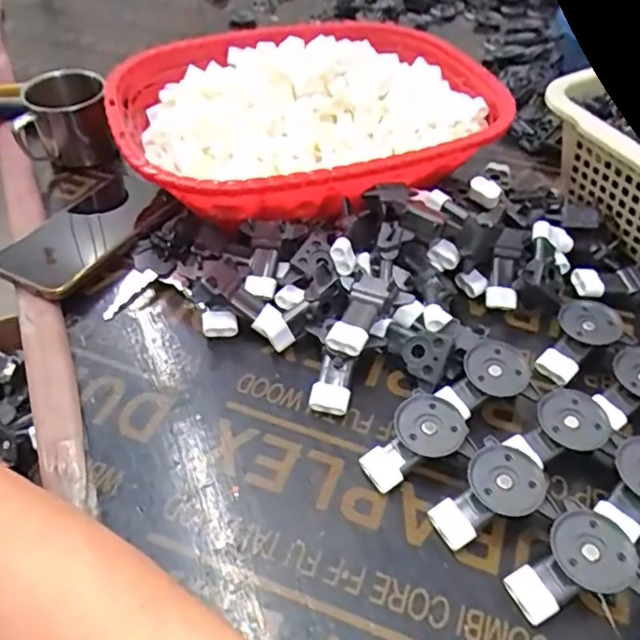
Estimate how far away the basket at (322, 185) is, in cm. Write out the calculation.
Opposite edges: (116, 143), (512, 95)
Physical size ~ 38.7 cm
Size in the image = sqrt((512 - 116)**2 + (143 - 95)**2) = 399 px
Focal length ~ 570 px
Depth = focal length * physical size / size in the image = 570 * 38.7 / 399 = 55.3 cm
